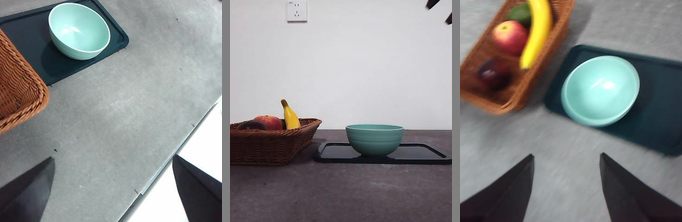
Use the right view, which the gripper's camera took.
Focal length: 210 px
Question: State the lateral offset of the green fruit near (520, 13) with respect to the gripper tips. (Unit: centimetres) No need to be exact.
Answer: left: 10 cm

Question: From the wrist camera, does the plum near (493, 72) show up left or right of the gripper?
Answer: left

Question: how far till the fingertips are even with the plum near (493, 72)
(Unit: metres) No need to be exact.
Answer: ~0.33 m

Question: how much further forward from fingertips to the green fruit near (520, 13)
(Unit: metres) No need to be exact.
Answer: ~0.42 m

